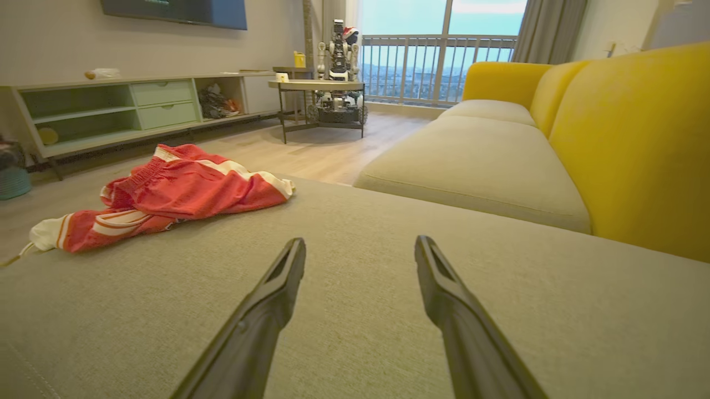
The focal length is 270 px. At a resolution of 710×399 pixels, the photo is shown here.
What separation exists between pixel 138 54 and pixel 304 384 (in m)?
2.76

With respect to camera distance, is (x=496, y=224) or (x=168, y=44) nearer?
(x=496, y=224)

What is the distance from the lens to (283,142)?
7.638ft

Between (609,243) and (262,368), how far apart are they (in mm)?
497

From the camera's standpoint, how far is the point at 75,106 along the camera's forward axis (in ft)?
5.30

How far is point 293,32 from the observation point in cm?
326.0

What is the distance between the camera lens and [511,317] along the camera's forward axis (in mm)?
249

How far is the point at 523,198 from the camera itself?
0.60 meters

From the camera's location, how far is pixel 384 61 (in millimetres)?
3903

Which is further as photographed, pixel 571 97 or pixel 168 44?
pixel 168 44

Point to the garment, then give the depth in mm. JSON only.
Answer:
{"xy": [178, 192], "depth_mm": 381}

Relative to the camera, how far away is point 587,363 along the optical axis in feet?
0.69

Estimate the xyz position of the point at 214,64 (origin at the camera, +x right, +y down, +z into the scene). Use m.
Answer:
(-1.330, -1.491, 2.523)

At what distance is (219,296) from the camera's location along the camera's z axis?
0.903 feet

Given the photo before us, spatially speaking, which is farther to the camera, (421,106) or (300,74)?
(421,106)

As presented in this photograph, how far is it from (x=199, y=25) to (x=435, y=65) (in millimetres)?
2791

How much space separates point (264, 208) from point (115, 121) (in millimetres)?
2205

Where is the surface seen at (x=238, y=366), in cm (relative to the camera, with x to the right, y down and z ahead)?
(-2.6, 3.2, 6.0)
